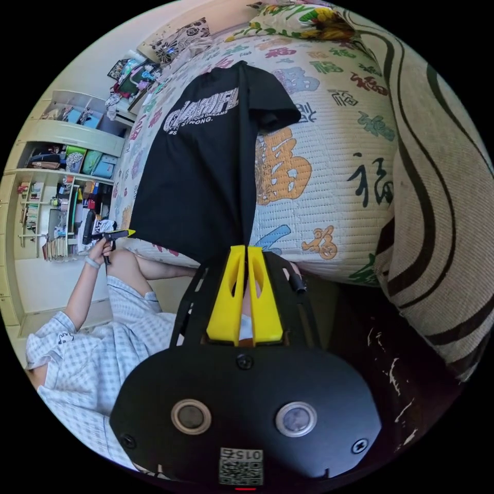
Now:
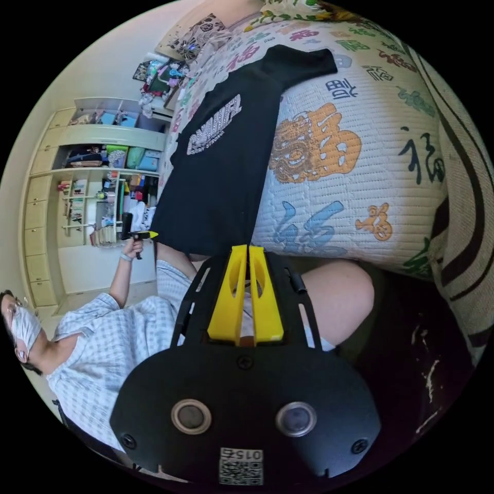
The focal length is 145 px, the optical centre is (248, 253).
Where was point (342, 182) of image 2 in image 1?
[290, 207]
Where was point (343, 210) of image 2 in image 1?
[290, 233]
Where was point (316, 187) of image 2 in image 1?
[265, 211]
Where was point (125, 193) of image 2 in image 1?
[78, 201]
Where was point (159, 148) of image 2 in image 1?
[116, 154]
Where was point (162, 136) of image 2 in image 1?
[121, 141]
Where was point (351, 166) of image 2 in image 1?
[299, 192]
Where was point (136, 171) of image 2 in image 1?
[90, 177]
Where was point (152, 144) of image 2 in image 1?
[110, 149]
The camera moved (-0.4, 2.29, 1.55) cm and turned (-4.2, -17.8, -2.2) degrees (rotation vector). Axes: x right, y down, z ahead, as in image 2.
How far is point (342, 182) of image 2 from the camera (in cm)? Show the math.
In image 1: (290, 207)
Lens distortion: too large to triangulate
Estimated depth ~ 21.5 cm
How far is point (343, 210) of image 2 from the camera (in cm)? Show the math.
In image 1: (290, 233)
Lens distortion: too large to triangulate
Estimated depth ~ 22.0 cm
